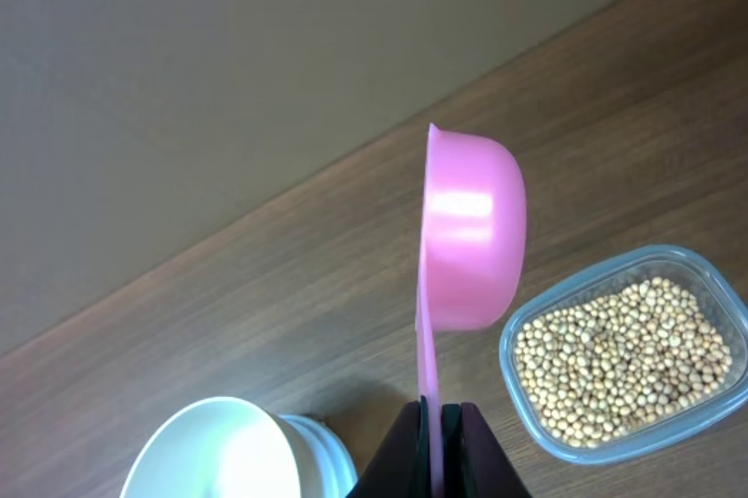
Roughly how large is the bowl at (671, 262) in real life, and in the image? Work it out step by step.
Physical size ≈ 15.9 cm
Opposite edges: (518, 412), (740, 301)
Size in pixels = sqrt((740 - 518)^2 + (412 - 301)^2) = 248 px
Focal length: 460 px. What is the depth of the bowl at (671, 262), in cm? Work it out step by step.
Distance from the camera = focal length * physical size / size in pixels = 460 * 15.9 / 248 = 29.5 cm
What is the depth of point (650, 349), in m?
0.332
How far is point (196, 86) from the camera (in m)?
0.417
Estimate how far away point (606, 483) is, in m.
0.341
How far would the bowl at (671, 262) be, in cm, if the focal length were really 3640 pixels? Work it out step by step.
Distance from the camera = focal length * physical size / size in pixels = 3640 * 15.9 / 248 = 233.4 cm
